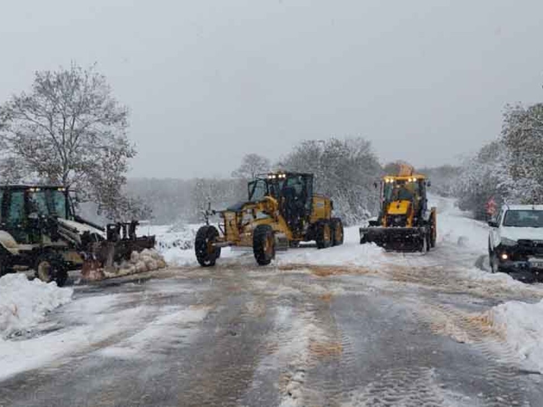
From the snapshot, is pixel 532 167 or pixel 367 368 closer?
pixel 367 368

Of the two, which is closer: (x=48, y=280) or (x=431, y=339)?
(x=431, y=339)

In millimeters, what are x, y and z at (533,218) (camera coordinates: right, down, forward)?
(6468, 371, 13551)

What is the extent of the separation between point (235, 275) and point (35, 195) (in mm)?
5516

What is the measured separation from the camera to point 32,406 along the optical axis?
4639 mm

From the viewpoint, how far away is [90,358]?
6.11m

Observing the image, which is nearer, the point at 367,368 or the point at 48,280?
the point at 367,368

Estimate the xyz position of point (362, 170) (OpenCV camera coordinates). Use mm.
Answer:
(11442, -4140, 69140)

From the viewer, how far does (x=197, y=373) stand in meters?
5.42

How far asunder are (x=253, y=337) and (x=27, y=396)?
9.10 ft

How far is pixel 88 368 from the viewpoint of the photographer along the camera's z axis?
571 cm

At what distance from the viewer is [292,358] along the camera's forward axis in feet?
19.2

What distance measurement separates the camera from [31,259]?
43.9 feet

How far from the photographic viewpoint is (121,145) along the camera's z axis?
27.4 meters

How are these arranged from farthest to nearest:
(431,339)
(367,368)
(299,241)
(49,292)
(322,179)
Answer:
(322,179) → (299,241) → (49,292) → (431,339) → (367,368)

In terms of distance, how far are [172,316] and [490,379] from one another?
4805mm

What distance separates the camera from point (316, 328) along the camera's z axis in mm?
7305

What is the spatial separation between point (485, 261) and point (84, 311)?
38.5ft

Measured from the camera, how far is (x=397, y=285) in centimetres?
1121

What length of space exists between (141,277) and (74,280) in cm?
181

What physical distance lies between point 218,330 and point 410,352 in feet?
8.47

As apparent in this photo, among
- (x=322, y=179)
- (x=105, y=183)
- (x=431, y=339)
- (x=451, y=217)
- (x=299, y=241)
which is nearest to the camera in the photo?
(x=431, y=339)

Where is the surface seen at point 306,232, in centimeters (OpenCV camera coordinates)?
(120, 101, 1902)
